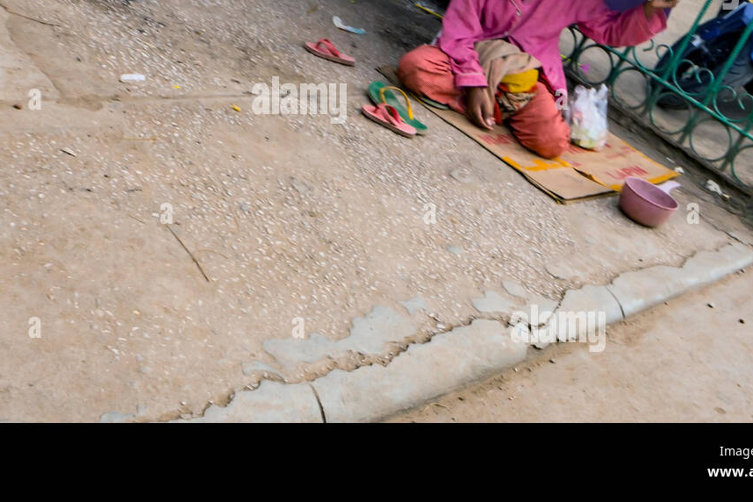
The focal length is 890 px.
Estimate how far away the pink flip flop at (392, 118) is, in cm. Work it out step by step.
Endpoints: (361, 106), (416, 134)
Physical size ≈ 26.7 cm
Size in pixels = √((416 − 361)² + (134 − 106)²) = 62 px
Depth = focal length × physical size / size in pixels = 890 × 26.7 / 62 = 383.3 cm
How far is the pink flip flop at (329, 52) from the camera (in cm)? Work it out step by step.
Endpoints: (304, 43), (355, 62)
Physical size ≈ 26.1 cm
Size in pixels = √((355 − 304)² + (62 − 43)²) = 54 px
Depth = focal length × physical size / size in pixels = 890 × 26.1 / 54 = 430.2 cm
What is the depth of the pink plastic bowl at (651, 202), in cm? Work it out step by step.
Endpoints: (621, 189), (673, 213)
Physical size ≈ 25.1 cm
Size in pixels = √((673 − 621)² + (213 − 189)²) = 57 px
Depth = focal length × physical size / size in pixels = 890 × 25.1 / 57 = 391.9 cm
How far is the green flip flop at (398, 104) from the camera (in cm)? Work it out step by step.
Endpoints: (367, 87), (427, 126)
Physical size ≈ 32.2 cm
Size in pixels = √((427 − 367)² + (126 − 87)²) = 72 px
Depth = focal length × physical size / size in pixels = 890 × 32.2 / 72 = 398.0 cm
